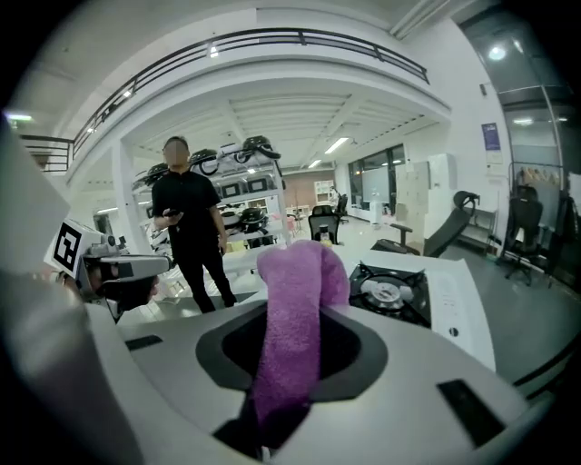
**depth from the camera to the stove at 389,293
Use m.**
0.28

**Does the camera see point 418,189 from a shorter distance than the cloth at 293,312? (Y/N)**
N

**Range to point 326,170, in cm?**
523

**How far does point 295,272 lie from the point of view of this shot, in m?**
0.09

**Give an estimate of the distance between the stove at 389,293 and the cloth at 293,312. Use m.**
0.32

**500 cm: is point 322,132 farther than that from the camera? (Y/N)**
N

